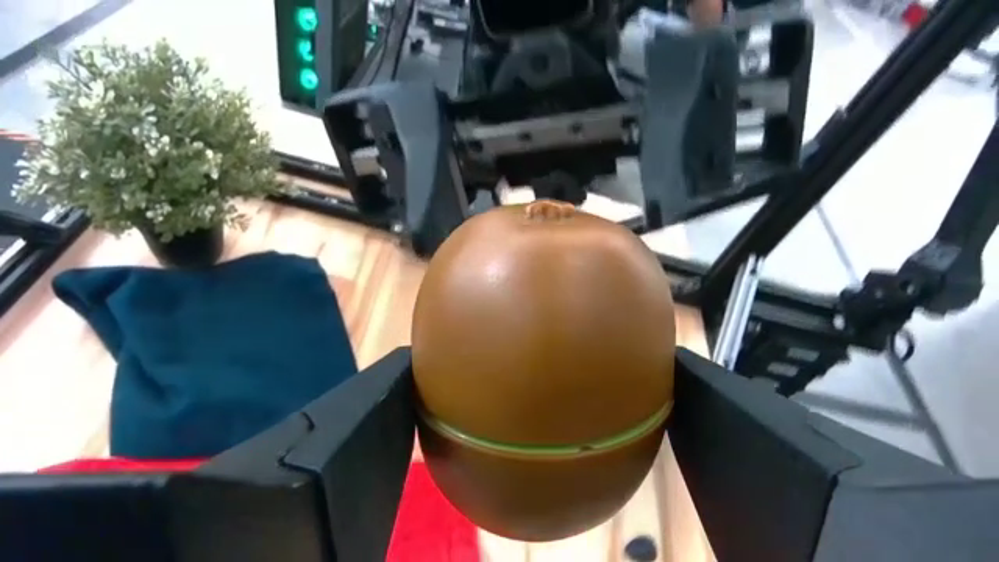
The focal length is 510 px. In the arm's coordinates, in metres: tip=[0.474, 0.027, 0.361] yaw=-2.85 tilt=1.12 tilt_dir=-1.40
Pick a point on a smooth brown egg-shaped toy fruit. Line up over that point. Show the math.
Smooth brown egg-shaped toy fruit: at (543, 372)
Spot straight below the gripper: (549, 373)
Offset right in the picture ~ -0.009 m
Offset up in the picture ~ -0.017 m
Picture right, in the arm's axes = (cos(yaw), sin(yaw)) = (cos(-2.85), sin(-2.85)) = (-0.958, -0.287)
Picture up, in the arm's axes = (-sin(yaw), cos(yaw)) = (0.287, -0.958)
Move = offset right * picture right + offset up * picture up = -0.009 * (-0.958, -0.287) + (-0.017) * (0.287, -0.958) = (0.004, 0.019) m
New position = tip + move = (0.474, 0.027) + (0.004, 0.019) = (0.478, 0.046) m
Length of the move = sqrt(0.004**2 + 0.019**2) = 0.019 m
Already lined up (within 0.02 m)? 0.019 < 0.02, so yes
